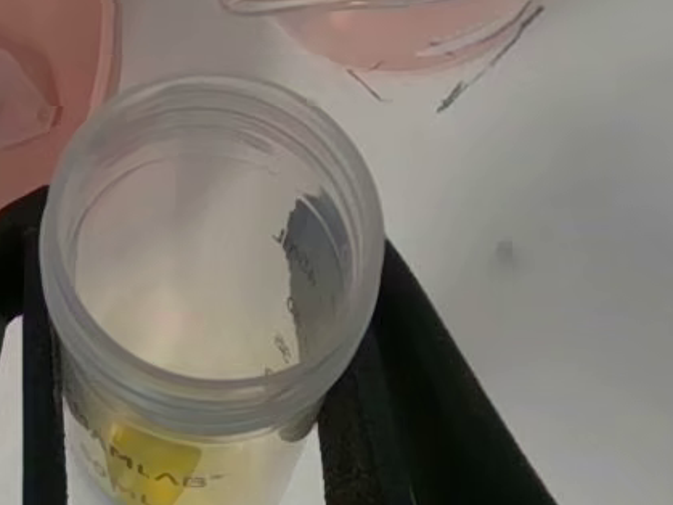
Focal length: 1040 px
| point [473, 250] depth value | 11 inches |
| point [57, 248] vs point [587, 2] nearer | Point [57, 248] |
| point [288, 73] depth (from camera) | 11 inches |
| viewer distance to point [526, 188] | 11 inches |
| camera-to-point [375, 60] distance | 11 inches |
| sensor-to-point [501, 160] distance | 11 inches |
| measured distance point [57, 248] to point [288, 73] | 7 inches |
